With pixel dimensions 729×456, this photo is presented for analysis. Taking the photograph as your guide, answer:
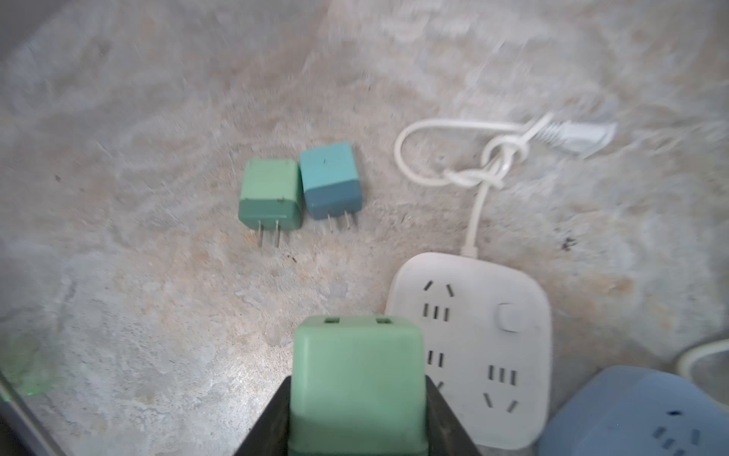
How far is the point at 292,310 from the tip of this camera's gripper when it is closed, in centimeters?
10.6

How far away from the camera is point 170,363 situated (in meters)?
0.186

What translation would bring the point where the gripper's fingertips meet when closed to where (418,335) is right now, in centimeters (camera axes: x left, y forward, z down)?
(-2.1, -1.7, -2.5)

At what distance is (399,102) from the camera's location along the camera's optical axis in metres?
0.230

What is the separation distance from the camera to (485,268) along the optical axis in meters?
0.164

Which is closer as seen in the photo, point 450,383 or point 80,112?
point 450,383

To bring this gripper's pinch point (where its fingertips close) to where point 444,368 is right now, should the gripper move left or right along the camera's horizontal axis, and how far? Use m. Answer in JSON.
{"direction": "right", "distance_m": 0.057}

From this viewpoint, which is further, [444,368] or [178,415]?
[178,415]

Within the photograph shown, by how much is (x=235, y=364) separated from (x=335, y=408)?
0.142 meters

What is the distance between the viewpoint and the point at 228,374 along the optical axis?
183mm

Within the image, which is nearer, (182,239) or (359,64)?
(182,239)

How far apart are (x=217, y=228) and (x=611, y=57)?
14.86 inches

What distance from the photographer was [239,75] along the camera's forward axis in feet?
0.793

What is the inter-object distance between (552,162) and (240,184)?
0.262 m

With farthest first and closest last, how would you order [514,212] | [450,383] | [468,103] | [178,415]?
1. [468,103]
2. [514,212]
3. [178,415]
4. [450,383]

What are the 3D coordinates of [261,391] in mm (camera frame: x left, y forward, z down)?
(63, 179, 95)

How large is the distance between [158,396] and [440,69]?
0.338 m

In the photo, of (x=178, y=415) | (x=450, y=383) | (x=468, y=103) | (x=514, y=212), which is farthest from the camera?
(x=468, y=103)

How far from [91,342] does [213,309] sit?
9.3 centimetres

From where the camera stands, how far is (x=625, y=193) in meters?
0.205

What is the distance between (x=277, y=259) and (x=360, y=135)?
0.398 ft

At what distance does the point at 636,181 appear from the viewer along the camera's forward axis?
0.207 metres

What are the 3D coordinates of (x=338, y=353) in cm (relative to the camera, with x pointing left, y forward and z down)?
(0.4, 7.4, 3.0)

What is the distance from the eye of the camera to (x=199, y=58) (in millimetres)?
248

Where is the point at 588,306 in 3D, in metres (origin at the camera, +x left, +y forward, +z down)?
(-0.173, 0.186, 0.041)

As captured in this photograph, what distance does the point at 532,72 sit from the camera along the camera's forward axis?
0.233m

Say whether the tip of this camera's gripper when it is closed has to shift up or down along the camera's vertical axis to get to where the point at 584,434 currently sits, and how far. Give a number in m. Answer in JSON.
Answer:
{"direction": "down", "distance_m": 0.048}
